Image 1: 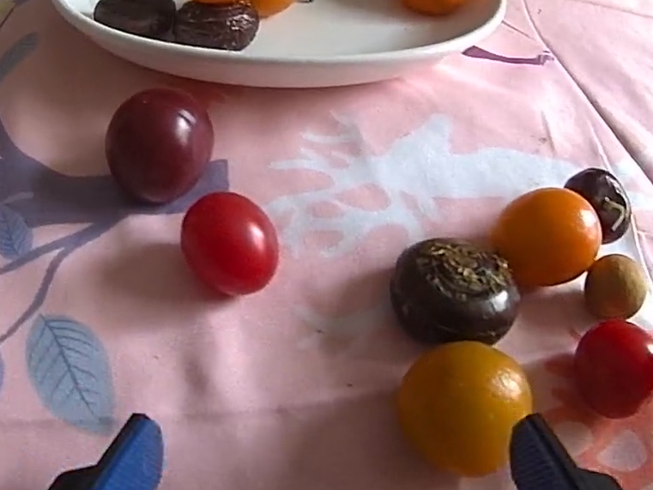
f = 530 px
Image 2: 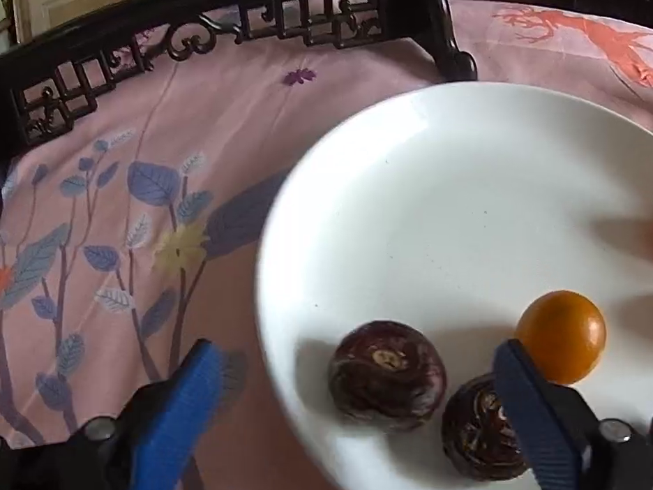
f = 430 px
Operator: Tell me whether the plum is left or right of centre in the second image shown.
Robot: right
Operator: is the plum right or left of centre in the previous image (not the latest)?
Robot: left
